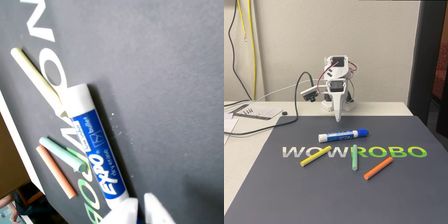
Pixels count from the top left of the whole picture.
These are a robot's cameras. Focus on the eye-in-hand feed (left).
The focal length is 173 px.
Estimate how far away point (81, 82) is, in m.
0.121
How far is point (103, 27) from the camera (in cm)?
8.9
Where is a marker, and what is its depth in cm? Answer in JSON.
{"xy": [96, 147], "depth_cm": 11.4}
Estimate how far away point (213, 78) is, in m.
0.065
